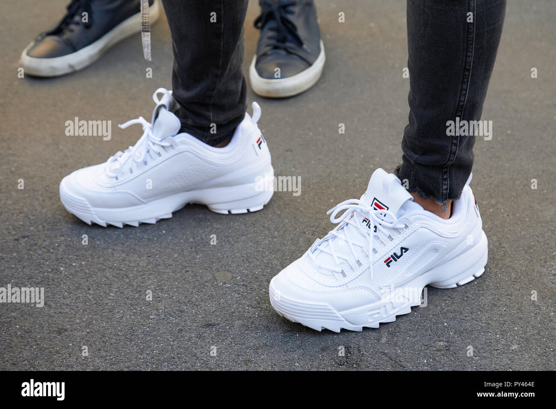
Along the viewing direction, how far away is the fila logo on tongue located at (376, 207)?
~98.3 centimeters
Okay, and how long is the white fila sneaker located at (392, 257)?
~27.1 centimeters
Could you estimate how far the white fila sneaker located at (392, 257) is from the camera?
~98.5 centimeters
